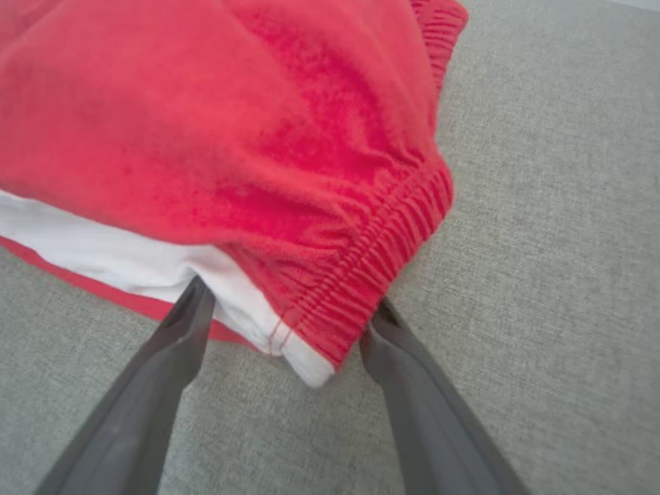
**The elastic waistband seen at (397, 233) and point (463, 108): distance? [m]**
0.10 m

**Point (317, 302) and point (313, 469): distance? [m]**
0.05 m

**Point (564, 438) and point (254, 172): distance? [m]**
0.11 m

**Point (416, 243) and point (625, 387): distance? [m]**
0.07 m

